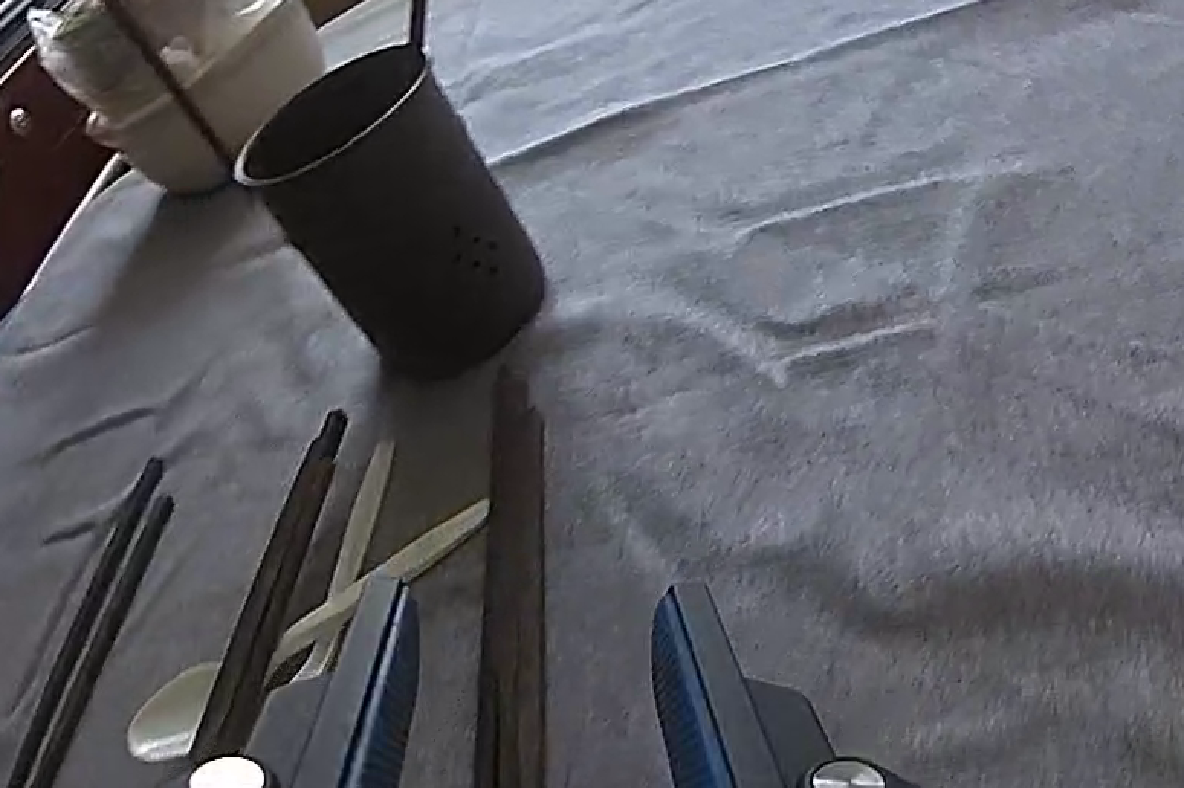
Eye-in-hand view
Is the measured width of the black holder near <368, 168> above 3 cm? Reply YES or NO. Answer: YES.
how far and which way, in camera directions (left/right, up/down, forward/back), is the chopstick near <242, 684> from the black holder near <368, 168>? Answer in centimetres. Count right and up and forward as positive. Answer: -4.1, -16.6, -1.6
